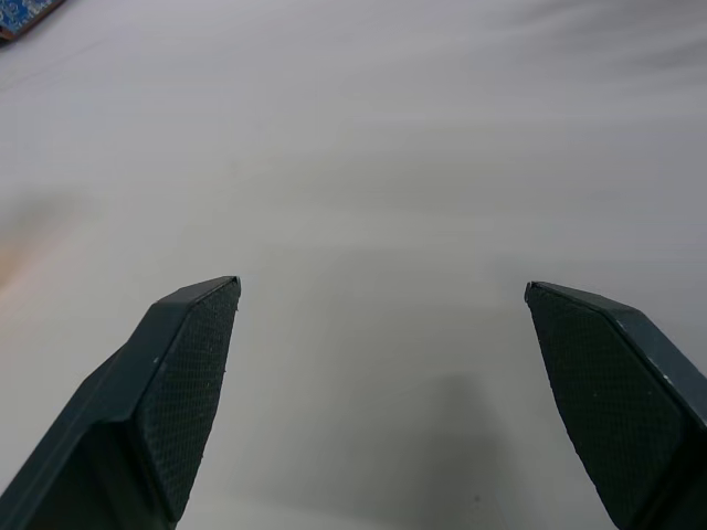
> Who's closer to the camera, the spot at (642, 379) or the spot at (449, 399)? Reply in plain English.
The spot at (642, 379) is in front.
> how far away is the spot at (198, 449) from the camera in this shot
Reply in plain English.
About 0.074 metres.
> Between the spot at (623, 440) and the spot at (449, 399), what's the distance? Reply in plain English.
Approximately 0.043 metres.
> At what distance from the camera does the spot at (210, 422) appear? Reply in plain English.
0.080 metres or so.
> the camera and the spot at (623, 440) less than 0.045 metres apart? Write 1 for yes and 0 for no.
0
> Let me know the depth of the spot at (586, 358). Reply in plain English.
Roughly 0.078 metres.
